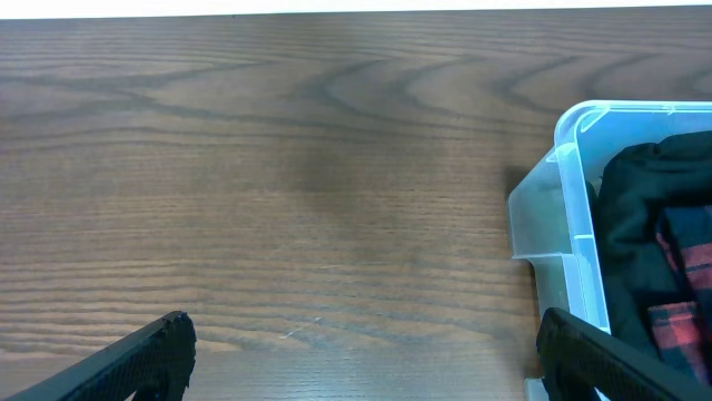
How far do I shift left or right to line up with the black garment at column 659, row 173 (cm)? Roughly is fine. 22 centimetres right, approximately.
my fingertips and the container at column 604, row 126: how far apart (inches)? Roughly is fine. The container at column 604, row 126 is 9 inches away.
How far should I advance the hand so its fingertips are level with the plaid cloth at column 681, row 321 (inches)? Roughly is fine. Approximately 4 inches.
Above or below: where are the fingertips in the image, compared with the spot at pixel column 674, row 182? The fingertips appear below the spot at pixel column 674, row 182 in the image.
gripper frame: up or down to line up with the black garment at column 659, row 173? Go down.
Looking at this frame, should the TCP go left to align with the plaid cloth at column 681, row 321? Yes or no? No
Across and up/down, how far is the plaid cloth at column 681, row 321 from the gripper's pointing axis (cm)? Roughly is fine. Shift 20 centimetres right and 9 centimetres down.
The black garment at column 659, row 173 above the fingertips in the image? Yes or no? Yes.
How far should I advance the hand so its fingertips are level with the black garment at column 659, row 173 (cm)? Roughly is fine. Roughly 17 centimetres ahead of the tips.
